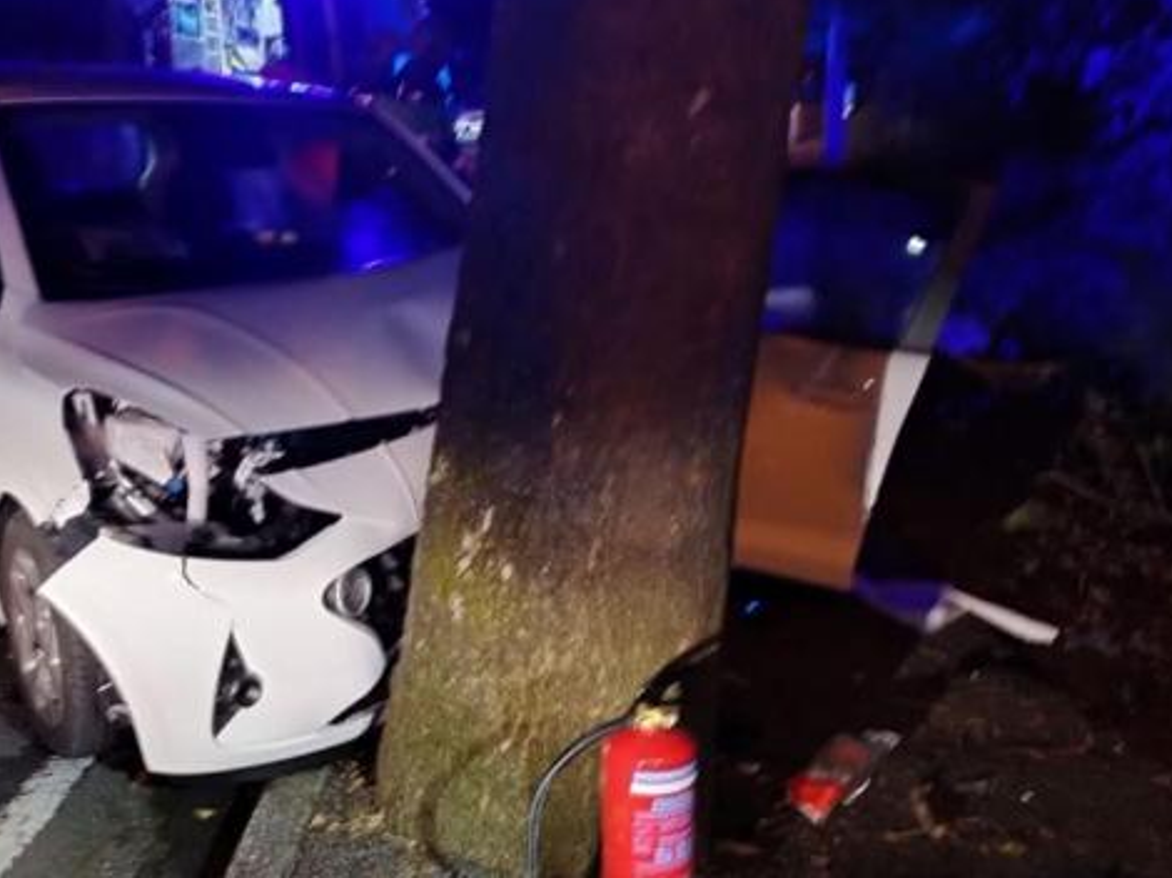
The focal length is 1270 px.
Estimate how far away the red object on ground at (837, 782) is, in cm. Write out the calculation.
Edges: (802, 817), (889, 730)
Actual size ≈ 30.0 cm
Apparent size = √((889 − 802)² + (817 − 730)²) = 123 px
Depth = focal length × actual size / apparent size = 1270 × 30.0 / 123 = 309.8 cm
